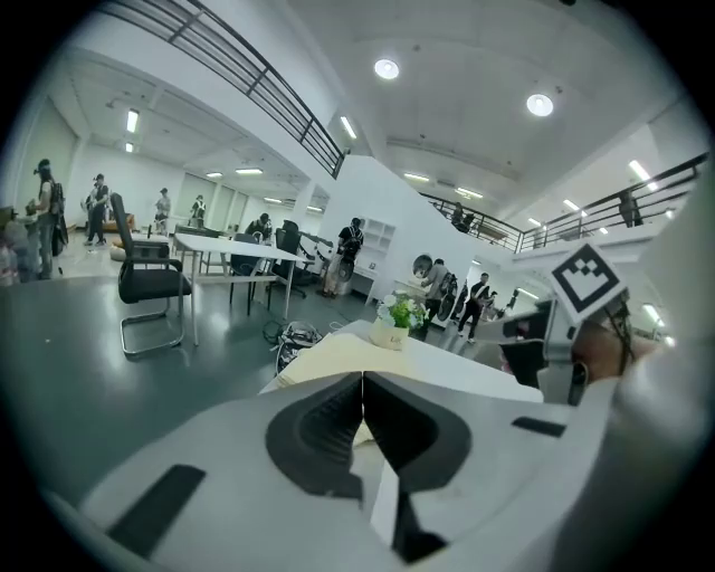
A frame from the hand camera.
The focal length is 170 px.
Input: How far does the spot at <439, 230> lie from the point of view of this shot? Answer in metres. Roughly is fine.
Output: About 3.7 metres.
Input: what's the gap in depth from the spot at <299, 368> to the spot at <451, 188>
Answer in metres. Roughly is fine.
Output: About 6.5 metres.
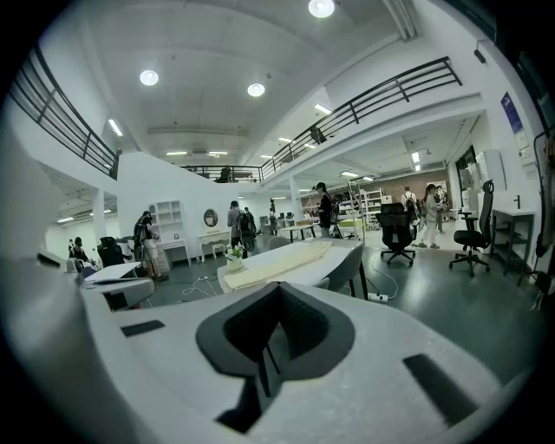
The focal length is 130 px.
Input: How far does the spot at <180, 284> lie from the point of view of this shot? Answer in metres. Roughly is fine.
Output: About 2.1 metres.
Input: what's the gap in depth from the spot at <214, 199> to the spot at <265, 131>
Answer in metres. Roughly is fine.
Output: About 1.6 metres.
